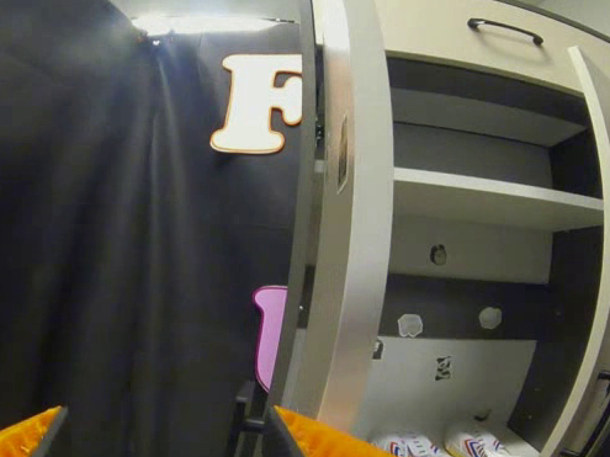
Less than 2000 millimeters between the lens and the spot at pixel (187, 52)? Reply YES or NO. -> YES
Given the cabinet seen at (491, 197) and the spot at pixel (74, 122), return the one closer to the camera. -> the cabinet seen at (491, 197)
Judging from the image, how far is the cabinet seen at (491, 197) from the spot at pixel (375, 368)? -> roughly 389 millimeters
